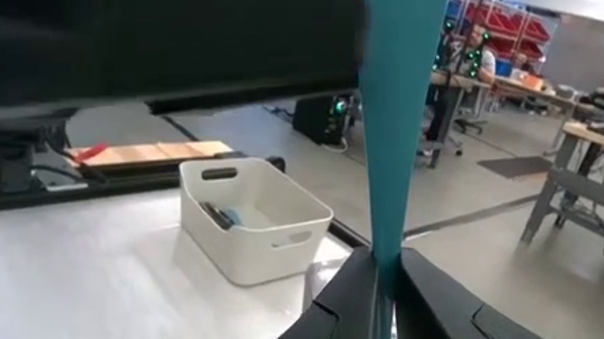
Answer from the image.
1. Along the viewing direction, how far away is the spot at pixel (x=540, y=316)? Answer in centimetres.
It's 206.4 centimetres away.
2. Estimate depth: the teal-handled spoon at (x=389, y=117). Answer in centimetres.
8.3 centimetres or so.
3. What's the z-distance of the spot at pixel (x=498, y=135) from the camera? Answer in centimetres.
I'd say 537.6 centimetres.
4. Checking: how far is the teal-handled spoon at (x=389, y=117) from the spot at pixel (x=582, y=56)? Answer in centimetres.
Straight line: 555.5 centimetres.
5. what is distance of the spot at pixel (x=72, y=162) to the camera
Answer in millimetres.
687 millimetres or so.
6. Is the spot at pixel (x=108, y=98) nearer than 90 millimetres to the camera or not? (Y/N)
Y
